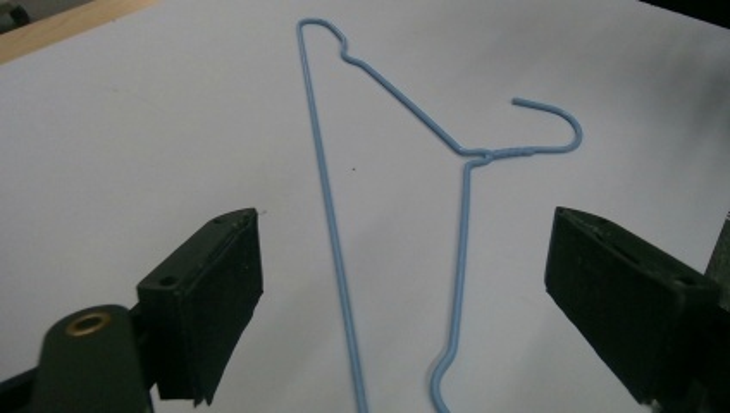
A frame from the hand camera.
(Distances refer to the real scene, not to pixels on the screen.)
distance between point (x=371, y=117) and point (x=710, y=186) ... 241 mm
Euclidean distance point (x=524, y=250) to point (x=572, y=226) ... 149 mm
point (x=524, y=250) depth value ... 225 mm
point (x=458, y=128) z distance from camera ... 283 mm
